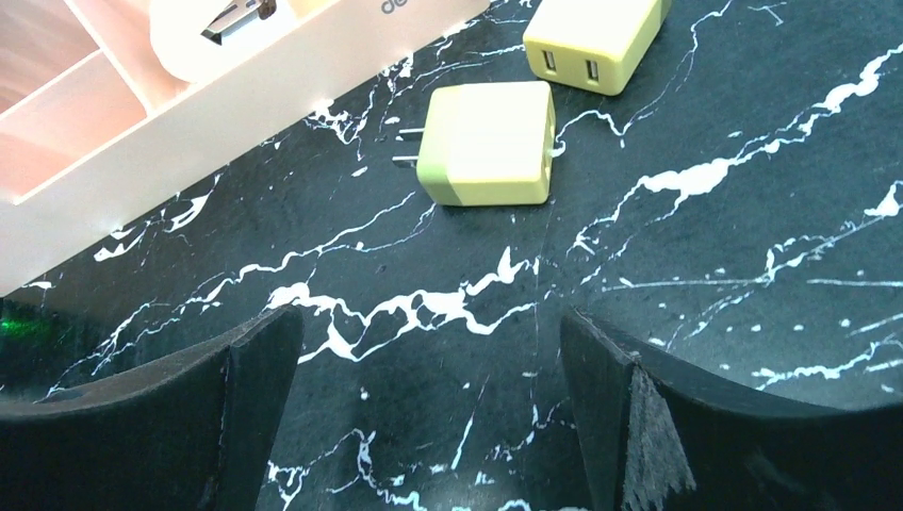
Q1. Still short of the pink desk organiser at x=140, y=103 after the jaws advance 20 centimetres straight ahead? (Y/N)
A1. N.

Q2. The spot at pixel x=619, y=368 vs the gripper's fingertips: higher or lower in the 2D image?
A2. Lower.

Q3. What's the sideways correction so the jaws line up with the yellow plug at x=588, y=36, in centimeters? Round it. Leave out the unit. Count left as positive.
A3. -6

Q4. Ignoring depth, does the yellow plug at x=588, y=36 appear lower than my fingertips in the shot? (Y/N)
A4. N.

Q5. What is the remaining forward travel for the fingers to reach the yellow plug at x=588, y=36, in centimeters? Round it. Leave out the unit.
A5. 8

